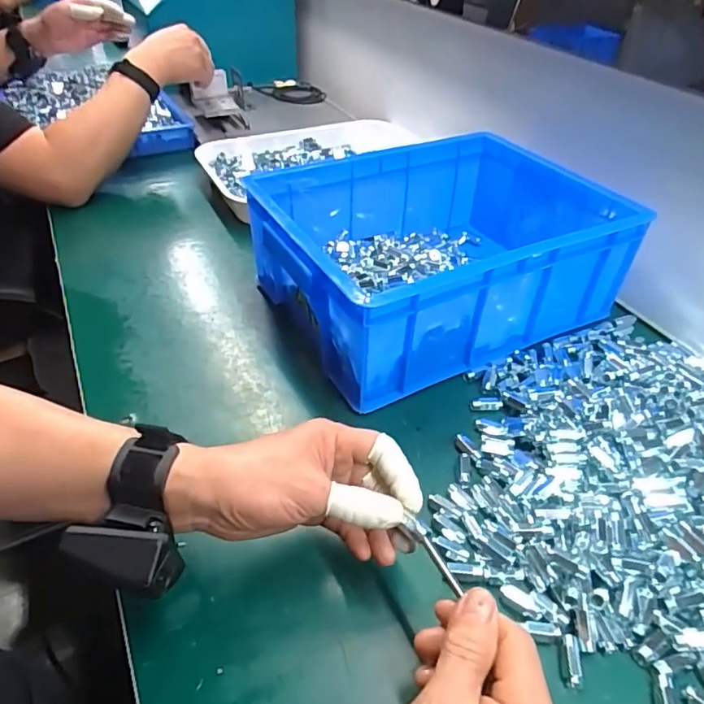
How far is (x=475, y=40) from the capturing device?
0.695 meters

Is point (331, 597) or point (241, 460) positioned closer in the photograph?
point (241, 460)

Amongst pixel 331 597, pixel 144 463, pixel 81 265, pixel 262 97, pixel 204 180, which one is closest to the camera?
pixel 144 463

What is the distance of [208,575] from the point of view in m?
0.374

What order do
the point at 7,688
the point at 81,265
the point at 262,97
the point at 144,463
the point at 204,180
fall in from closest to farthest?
the point at 144,463, the point at 7,688, the point at 81,265, the point at 204,180, the point at 262,97

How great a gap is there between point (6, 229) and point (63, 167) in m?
0.403

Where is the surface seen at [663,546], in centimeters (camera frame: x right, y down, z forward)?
(21.2, 13.2, 36.6)

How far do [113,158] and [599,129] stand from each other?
2.055 feet

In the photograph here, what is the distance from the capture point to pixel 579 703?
0.320 meters

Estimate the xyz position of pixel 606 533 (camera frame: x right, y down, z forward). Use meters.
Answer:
(0.177, 0.126, 0.374)

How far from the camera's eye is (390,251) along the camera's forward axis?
56.3 cm

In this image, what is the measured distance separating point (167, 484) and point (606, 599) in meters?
0.288

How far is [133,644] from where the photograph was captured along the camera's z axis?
33.2 cm

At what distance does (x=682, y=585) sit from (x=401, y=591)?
0.601 feet

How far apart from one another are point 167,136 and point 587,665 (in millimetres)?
923

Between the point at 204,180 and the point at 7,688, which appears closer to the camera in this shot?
the point at 7,688

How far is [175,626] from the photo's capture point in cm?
34.4

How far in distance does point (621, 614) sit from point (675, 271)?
0.371 metres

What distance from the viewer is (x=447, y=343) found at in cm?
50.2

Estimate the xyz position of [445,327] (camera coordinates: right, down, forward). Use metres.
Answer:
(0.084, -0.022, 0.484)

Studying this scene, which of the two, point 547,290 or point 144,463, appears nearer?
point 144,463

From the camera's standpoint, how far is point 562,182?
0.610 m

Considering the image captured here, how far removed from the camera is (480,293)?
465 mm
